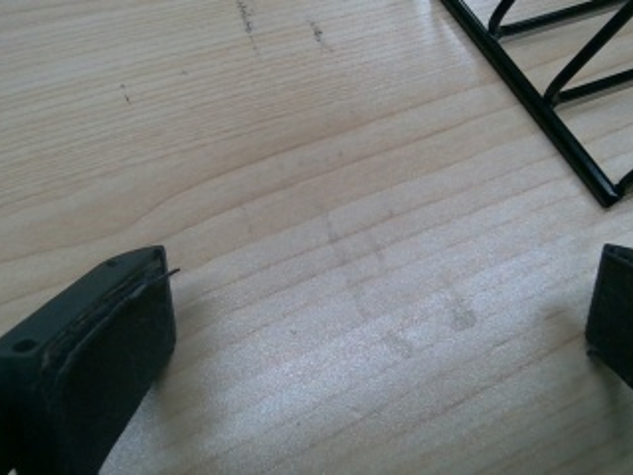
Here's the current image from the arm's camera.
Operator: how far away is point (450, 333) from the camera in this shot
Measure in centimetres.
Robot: 9.9
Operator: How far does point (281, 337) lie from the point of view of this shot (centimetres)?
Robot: 10.1
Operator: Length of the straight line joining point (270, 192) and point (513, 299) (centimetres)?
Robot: 6.8
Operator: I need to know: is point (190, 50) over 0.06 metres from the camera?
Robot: yep
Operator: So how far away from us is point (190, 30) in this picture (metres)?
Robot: 0.147
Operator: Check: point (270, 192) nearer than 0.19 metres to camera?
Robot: yep
